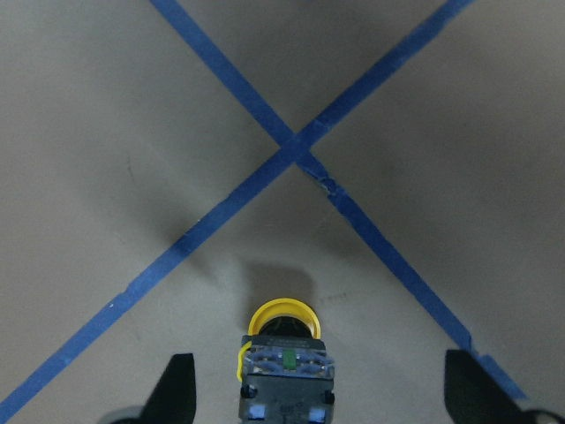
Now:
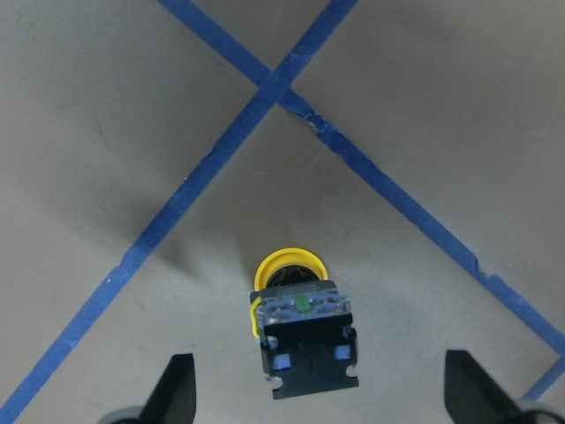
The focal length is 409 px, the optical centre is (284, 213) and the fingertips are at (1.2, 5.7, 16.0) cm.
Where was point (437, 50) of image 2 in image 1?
[452, 134]
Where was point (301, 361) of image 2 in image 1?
[275, 415]
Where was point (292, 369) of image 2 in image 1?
[265, 421]
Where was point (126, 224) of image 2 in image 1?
[137, 255]
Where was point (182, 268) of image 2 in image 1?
[181, 304]
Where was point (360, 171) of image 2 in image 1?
[365, 236]
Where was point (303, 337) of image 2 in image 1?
[283, 392]
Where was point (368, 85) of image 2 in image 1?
[382, 158]
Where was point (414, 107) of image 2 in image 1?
[424, 184]
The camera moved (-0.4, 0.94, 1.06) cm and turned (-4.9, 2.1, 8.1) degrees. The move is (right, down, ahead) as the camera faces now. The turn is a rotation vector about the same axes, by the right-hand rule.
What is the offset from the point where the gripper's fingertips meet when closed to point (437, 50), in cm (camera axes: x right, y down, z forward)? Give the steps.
In image 1: (452, 134)
Lens distortion: small
With the camera's turn undone = (452, 134) rotated by (4.9, -2.1, -8.1) degrees = (423, 76)
Disparity in y = 76 - 50 = 26 px
Pixels from centre = 76 - 213 = -137 px
Depth = (focal length * move down - pixels from centre * move ahead) / disparity = (409 * 0.94 - (-137) * 1.06) / 26 = (384.46 - (-145.22)) / 26 = 529.68 / 26 = 20.4 cm
Right of the camera = (x - centre x) * depth / focal length = (437 - 284) * 20.4 / 409 = 7.6 cm
Down from the camera = (y - centre y) * depth / focal length = (50 - 213) * 20.4 / 409 = -8.1 cm
Offset = (right, down, depth) - fingertips = (7.6, -8.1, 20.4) - (1.2, 5.7, 16.0) = (6.4, -13.8, 4.4) cm
Between the fingers? no
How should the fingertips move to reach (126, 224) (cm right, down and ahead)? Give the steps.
In image 1: (137, 255)
Lens distortion: small
With the camera's turn undone = (137, 255) rotated by (4.9, -2.1, -8.1) degrees = (126, 242)
Disparity in y = 242 - 224 = 18 px
Pixels from centre = 242 - 213 = 29 px
Depth = (focal length * move down - pixels from centre * move ahead) / disparity = (409 * 0.94 - 29 * 1.06) / 18 = (384.46 - 30.74) / 18 = 353.72 / 18 = 19.7 cm
Right of the camera = (x - centre x) * depth / focal length = (126 - 284) * 19.7 / 409 = -7.6 cm
Down from the camera = (y - centre y) * depth / focal length = (224 - 213) * 19.7 / 409 = 0.5 cm
Offset = (right, down, depth) - fingertips = (-7.6, 0.5, 19.7) - (1.2, 5.7, 16.0) = (-8.8, -5.2, 3.7) cm
Between the fingers? no
